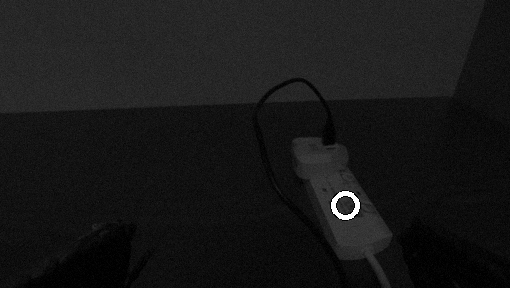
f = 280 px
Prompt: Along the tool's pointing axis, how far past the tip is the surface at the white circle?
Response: 18.4 cm

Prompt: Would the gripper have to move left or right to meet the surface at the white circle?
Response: right

